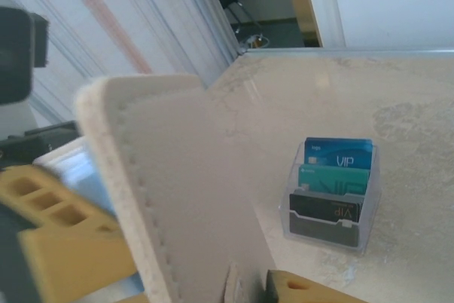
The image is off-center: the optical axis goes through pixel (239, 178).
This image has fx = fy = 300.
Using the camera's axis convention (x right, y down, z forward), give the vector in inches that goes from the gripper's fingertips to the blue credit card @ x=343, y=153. (5.1, -2.6, 11.0)
